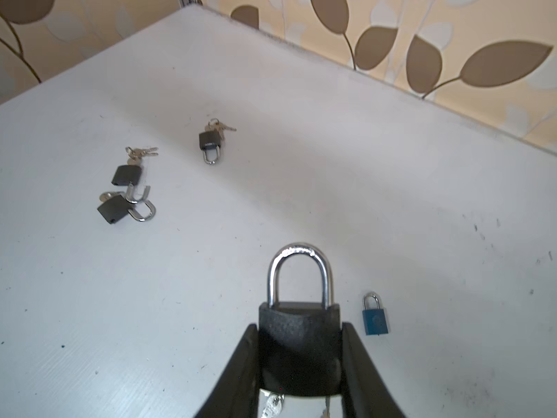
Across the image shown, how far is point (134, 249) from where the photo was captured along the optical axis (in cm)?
32.5

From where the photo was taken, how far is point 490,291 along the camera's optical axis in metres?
0.27

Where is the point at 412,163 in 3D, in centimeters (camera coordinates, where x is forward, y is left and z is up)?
(36.9, -22.5, 7.1)

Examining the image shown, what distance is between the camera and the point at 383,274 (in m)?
0.29

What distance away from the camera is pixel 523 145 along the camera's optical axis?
14.76 inches

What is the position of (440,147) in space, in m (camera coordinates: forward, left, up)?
(0.382, -0.286, 0.101)

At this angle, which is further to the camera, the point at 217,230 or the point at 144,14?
the point at 144,14

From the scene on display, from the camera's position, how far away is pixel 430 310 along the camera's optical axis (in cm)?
26.8

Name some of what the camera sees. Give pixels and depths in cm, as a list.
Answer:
- silver key (273, 403): 24.0 cm
- small blue padlock (375, 320): 25.9 cm
- black padlock (300, 336): 8.5 cm

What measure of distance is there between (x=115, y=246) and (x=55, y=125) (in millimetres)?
269

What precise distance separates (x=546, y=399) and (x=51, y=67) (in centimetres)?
95.8

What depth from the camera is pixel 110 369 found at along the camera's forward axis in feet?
0.87

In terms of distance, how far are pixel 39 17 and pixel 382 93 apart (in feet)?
2.28

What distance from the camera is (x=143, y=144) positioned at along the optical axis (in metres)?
0.41

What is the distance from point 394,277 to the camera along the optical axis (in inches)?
11.34

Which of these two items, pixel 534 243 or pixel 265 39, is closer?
pixel 534 243

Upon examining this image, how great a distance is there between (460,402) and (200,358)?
274mm

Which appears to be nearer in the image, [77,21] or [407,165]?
[407,165]
